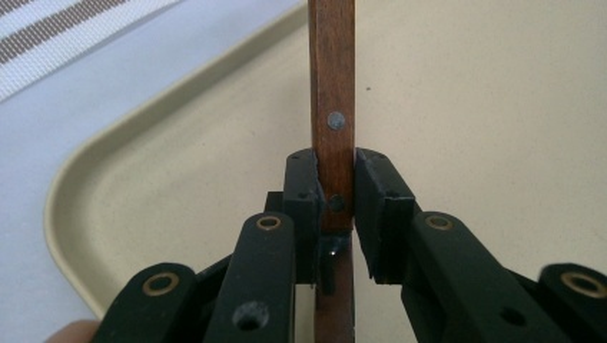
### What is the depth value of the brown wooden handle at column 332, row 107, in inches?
3.6 inches from the camera.

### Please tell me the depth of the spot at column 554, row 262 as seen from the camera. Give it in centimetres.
It's roughly 15.4 centimetres from the lens.

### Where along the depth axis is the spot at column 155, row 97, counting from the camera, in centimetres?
Maybe 12.9 centimetres.

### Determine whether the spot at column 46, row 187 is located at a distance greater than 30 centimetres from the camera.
no

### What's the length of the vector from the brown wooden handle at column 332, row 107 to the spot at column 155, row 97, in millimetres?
It comes to 81 millimetres.

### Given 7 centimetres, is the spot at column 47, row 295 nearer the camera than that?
no

